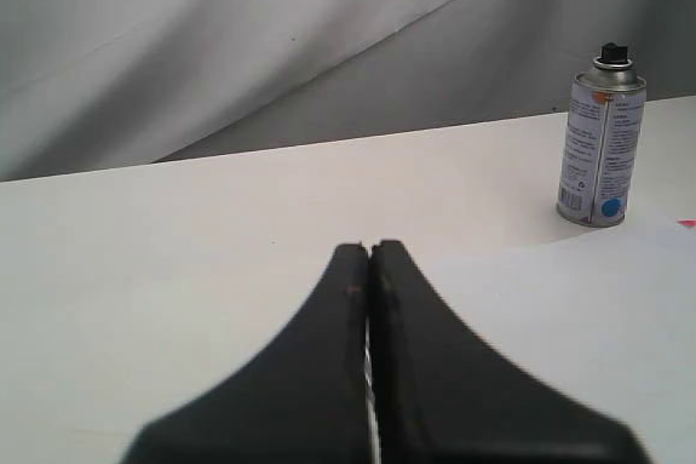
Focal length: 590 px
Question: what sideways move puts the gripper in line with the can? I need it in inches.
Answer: It's 8.0 inches right.

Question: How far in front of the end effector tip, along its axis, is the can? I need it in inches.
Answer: About 14.7 inches, forward only.

